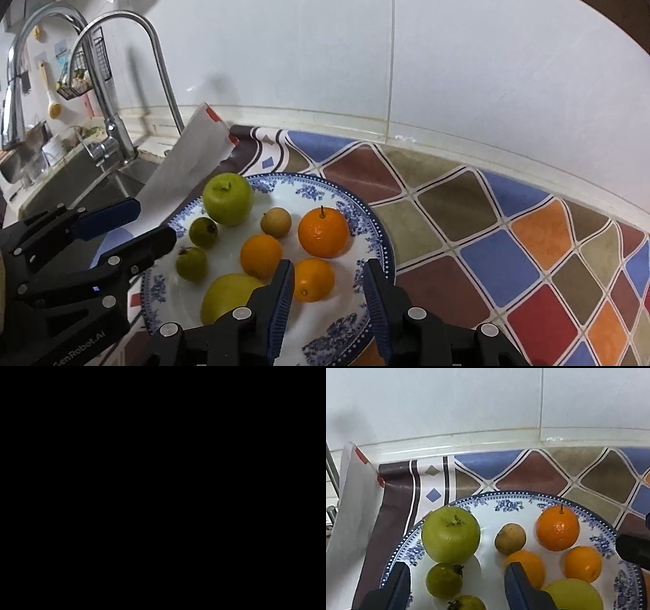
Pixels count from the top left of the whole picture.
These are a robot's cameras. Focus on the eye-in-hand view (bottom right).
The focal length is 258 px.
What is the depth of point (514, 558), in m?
0.199
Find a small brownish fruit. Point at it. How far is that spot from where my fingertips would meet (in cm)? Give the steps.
Where the fingertips would meet: at (457, 570), depth ≈ 13.1 cm
Small brownish fruit: at (509, 538), depth ≈ 21.4 cm
Forward = object depth - fingertip depth = 21.4 - 13.1 = 8.3 cm
Right of the fingertips ≈ 4.5 cm
Down from the fingertips ≈ -0.4 cm
Distance = √(forward² + right² + down²) = √(8.3² + 4.5² + (-0.4)²) = 9.4 cm
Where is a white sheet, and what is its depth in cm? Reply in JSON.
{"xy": [350, 532], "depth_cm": 22.2}
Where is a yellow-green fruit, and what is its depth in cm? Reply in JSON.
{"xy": [578, 599], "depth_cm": 13.7}
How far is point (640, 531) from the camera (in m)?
0.227
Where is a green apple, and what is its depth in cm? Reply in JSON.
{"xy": [450, 534], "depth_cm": 19.6}
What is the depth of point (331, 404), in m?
0.263
